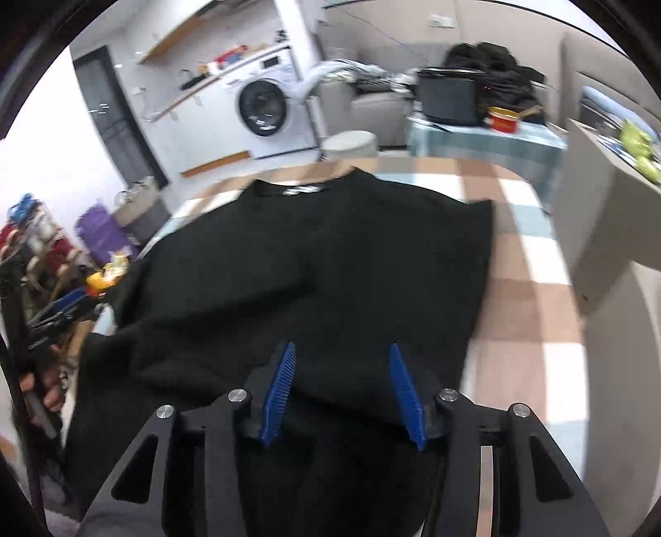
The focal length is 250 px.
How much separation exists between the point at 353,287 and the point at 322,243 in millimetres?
67

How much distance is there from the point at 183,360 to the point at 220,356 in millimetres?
40

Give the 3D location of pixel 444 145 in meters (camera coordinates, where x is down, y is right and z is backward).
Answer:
(-0.474, 0.366, -0.713)

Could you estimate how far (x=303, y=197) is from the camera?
353 mm

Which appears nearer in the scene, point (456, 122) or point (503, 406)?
point (503, 406)

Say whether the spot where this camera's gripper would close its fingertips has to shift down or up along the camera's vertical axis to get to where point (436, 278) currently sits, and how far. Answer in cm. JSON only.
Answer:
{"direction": "up", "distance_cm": 4.1}

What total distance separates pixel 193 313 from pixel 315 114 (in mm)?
1787

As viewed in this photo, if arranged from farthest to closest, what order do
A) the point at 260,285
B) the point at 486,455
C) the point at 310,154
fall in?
1. the point at 310,154
2. the point at 260,285
3. the point at 486,455

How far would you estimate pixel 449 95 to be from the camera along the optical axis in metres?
0.617

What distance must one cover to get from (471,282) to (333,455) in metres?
0.166

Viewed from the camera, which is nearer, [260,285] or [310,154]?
[260,285]

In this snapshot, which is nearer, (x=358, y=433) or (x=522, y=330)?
(x=358, y=433)

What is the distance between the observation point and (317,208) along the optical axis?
0.317 meters

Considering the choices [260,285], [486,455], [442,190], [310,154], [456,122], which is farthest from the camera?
[310,154]

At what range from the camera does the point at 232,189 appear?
0.477 m

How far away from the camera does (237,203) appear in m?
0.386

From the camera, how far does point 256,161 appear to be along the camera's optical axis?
6.338 ft

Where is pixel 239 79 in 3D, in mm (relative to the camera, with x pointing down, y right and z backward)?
(-1570, -744, -1349)

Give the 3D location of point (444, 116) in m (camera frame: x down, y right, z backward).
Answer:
(-0.591, 0.377, -0.687)

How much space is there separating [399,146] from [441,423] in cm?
159.0

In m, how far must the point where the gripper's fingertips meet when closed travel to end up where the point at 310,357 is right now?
0.060

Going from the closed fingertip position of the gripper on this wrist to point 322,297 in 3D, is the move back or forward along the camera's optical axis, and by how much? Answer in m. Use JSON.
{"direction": "forward", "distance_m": 0.094}

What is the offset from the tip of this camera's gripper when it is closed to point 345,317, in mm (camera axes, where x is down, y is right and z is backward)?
(-10, 6, -73)

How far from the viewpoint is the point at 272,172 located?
1.562 feet

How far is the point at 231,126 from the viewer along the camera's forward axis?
178.8 centimetres

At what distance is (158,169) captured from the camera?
210.9 centimetres

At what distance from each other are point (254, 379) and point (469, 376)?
0.489 feet
